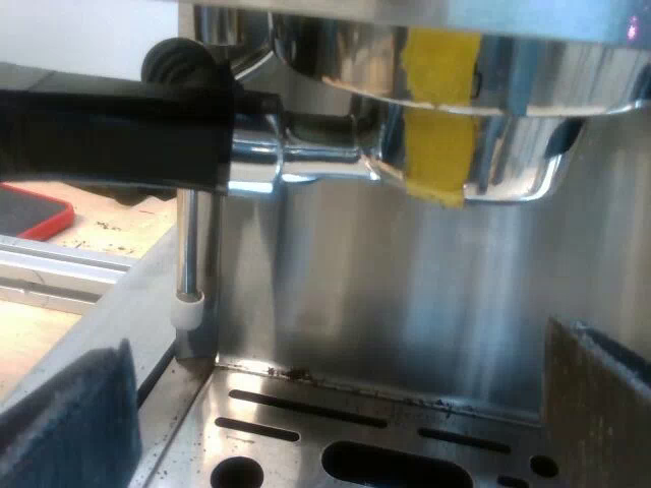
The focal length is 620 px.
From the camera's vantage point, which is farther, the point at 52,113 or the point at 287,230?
the point at 287,230

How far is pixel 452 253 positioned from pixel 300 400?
87 millimetres

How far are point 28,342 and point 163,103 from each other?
10.20 inches

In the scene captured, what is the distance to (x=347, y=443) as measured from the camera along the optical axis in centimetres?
24.0

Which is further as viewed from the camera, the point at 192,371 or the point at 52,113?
the point at 192,371

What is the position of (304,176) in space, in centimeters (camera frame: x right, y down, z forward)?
(-0.9, -2.3, 17.8)

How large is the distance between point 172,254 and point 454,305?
0.180 m

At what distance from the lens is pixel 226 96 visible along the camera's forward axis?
171 millimetres

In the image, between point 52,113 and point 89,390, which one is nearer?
point 89,390

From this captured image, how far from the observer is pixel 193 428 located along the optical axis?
0.241 metres

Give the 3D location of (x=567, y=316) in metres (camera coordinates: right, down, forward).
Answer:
(0.090, 0.024, 0.241)

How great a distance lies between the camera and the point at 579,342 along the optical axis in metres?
0.092

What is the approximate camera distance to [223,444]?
0.235m

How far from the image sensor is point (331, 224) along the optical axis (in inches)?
9.62

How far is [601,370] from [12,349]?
0.353 meters

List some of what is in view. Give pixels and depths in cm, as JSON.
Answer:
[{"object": "handle", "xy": [112, 137], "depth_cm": 16.1}, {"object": "steam wand", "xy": [188, 254], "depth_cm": 24.4}, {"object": "drip tray", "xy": [305, 447], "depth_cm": 23.6}]

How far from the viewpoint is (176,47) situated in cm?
21.1

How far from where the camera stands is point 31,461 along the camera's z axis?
68mm
